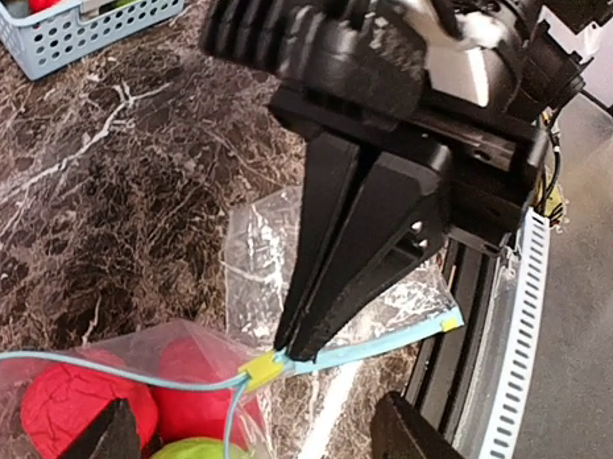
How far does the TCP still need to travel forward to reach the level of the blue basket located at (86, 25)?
Around 13.9 inches

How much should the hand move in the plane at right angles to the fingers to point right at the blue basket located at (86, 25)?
Left: 6.1 inches; up: 2.3 inches

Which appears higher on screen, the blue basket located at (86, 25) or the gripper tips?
The blue basket located at (86, 25)

